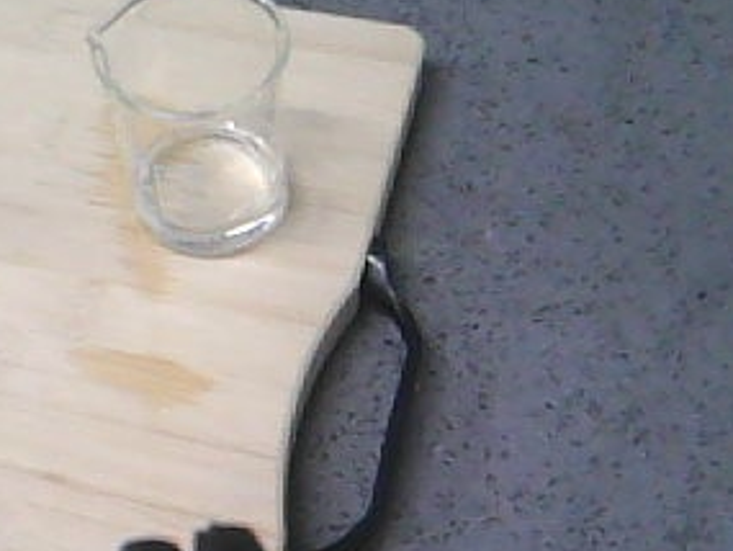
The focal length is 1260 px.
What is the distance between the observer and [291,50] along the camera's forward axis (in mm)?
388

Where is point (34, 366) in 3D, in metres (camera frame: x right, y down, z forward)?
(-0.085, 0.024, 0.318)

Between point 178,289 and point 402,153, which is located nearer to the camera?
point 178,289

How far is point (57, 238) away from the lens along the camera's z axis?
34.4cm

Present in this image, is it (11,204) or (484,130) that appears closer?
(11,204)

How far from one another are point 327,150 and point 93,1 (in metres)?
0.10

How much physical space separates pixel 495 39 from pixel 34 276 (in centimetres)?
17.4

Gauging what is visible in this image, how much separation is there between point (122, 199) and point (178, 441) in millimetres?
82

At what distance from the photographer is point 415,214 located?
1.232ft

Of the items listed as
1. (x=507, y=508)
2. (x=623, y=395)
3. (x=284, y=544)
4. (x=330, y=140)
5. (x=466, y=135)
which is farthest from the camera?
(x=466, y=135)

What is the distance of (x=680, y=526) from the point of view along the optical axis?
32.0 centimetres

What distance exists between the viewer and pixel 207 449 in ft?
1.00

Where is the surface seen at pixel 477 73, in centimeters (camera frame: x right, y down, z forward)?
(3.5, -6.4, 41.0)

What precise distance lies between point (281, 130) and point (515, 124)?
2.99 inches

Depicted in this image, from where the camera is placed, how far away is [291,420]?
313mm

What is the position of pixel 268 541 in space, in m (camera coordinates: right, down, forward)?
(-0.023, 0.062, 0.292)

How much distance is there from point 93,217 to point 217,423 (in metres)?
0.08

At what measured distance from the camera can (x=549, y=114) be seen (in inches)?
15.77

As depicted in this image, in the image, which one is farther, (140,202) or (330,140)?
(330,140)

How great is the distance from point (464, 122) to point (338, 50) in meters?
0.04

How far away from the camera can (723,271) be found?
1.203 ft

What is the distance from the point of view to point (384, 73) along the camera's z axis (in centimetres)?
38.4

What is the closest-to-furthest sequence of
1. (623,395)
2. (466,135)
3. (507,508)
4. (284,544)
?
(284,544) → (507,508) → (623,395) → (466,135)
